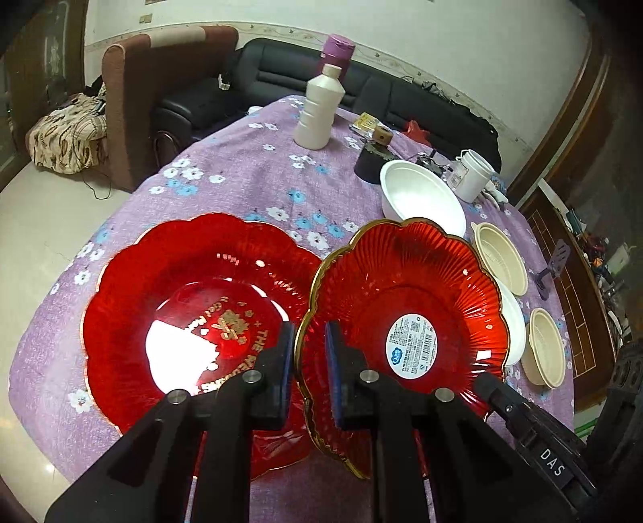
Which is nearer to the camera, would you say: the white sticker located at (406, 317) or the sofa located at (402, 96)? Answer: the white sticker
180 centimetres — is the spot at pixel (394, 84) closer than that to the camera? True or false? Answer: true
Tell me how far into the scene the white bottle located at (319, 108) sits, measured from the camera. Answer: 36.1 centimetres
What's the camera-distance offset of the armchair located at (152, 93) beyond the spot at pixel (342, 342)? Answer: 74.9 centimetres
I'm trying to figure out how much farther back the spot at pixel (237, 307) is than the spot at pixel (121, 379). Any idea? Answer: 8.5 centimetres
